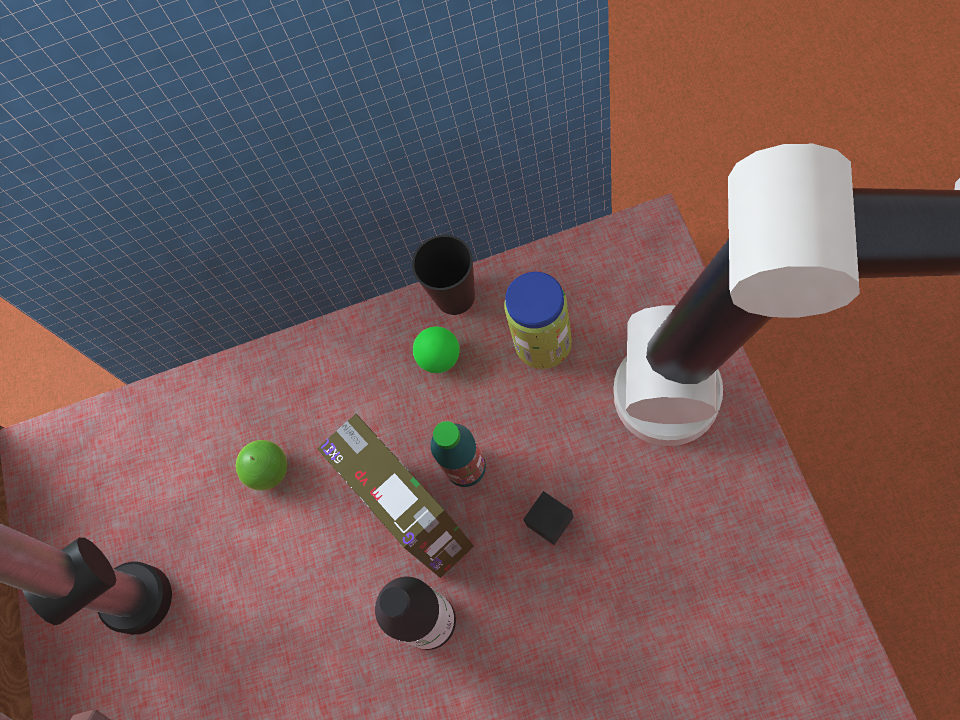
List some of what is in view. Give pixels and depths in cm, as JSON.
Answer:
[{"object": "ball", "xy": [436, 349], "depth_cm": 125.1}, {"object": "bottle", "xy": [415, 613], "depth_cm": 102.9}]

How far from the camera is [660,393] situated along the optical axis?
3.552 feet

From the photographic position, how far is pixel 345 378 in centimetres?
131.9

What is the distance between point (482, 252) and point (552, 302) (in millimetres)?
782

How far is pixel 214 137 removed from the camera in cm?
137.1

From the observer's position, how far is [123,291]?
1.647 metres

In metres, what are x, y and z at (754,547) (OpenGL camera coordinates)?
(0.332, -0.227, -1.166)

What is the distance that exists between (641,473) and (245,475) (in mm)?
504

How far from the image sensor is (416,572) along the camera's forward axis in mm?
1211

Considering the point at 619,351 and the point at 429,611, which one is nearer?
the point at 429,611

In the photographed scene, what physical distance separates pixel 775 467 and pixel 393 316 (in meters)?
0.545

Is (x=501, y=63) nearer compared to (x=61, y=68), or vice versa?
(x=61, y=68)

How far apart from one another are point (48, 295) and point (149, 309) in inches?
7.12

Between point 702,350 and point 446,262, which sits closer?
point 702,350

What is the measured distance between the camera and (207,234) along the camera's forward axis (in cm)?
157.5

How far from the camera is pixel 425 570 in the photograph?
1.210m

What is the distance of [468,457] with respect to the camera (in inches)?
45.01

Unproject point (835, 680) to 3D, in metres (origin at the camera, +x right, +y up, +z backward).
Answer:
(0.407, -0.367, -1.102)
